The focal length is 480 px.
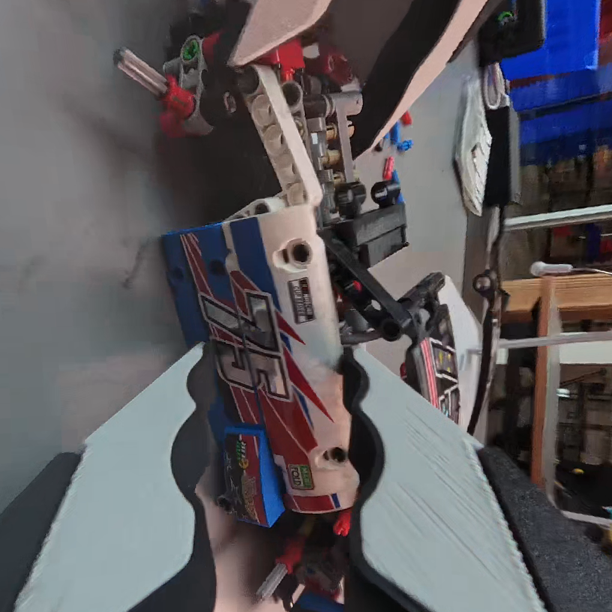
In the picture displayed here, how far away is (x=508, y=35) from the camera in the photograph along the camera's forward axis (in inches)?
22.10

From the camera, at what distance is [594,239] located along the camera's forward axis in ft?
15.459

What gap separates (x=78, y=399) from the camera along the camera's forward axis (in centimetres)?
12.1

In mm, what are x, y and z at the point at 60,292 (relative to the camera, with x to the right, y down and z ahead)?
(-62, -2, 121)

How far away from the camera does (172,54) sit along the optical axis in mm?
164

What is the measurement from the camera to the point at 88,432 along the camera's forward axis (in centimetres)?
12.2

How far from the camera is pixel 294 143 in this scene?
14.3 centimetres

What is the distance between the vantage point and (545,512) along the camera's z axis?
77 millimetres

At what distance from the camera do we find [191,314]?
15.2 cm

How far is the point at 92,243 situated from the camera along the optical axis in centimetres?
13.1
